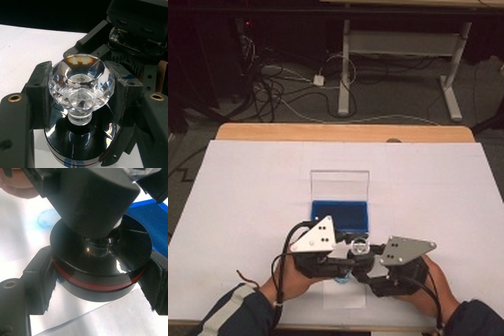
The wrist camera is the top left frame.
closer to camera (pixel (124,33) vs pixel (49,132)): Pixel (49,132).
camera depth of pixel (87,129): 10.5 cm.
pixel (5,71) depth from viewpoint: 29.7 cm.
